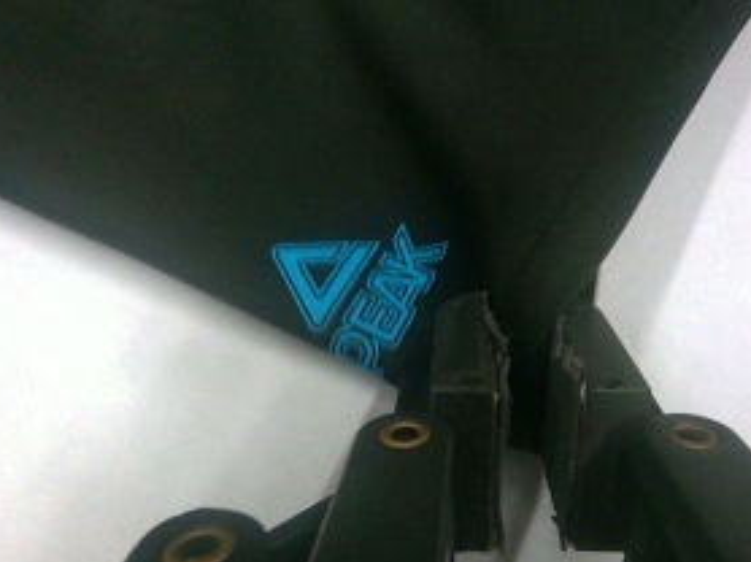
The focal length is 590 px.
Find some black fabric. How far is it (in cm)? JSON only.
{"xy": [217, 128], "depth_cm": 11.6}
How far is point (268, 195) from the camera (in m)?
0.109
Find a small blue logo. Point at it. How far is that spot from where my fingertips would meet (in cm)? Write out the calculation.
Where the fingertips would meet: pixel (509, 363), depth: about 11.4 cm
Small blue logo: pixel (376, 317), depth: about 10.0 cm
Forward = object depth - fingertip depth = 10.0 - 11.4 = -1.4 cm
Right of the fingertips: about -2.4 cm
Down from the fingertips: about -0.9 cm
Straight-line distance = sqrt(forward^2 + right^2 + down^2) = sqrt((-1.4)^2 + (-2.4)^2 + (-0.9)^2) = 2.9 cm
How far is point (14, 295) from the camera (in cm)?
12.0
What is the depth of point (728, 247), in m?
0.129
